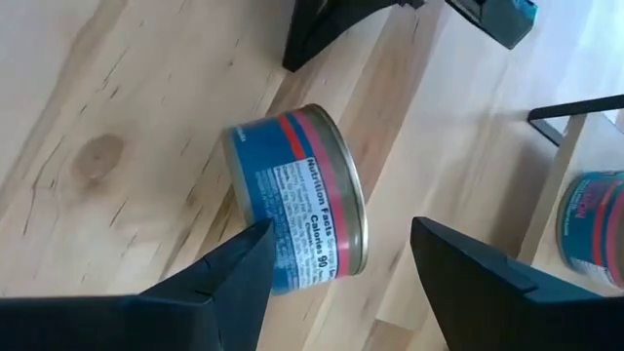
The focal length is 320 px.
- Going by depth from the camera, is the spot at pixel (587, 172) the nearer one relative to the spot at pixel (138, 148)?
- No.
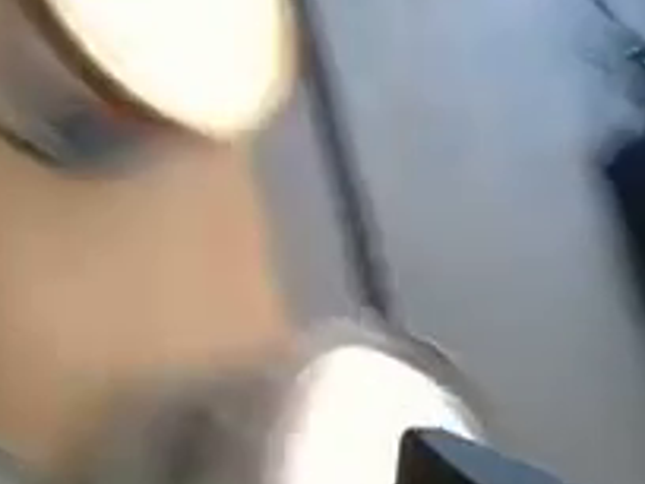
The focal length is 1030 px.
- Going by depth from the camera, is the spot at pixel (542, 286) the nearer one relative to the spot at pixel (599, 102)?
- Yes.
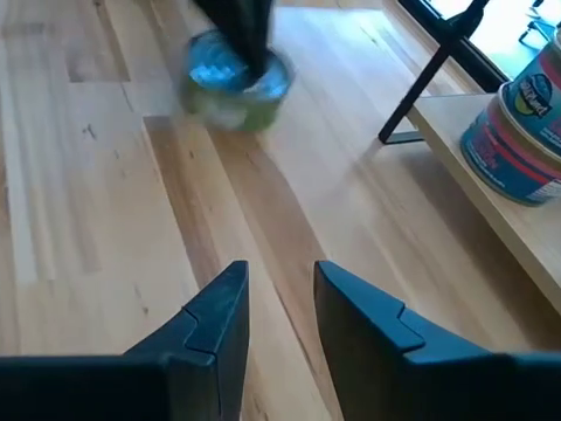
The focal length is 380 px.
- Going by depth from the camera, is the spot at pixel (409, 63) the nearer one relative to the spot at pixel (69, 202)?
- No.
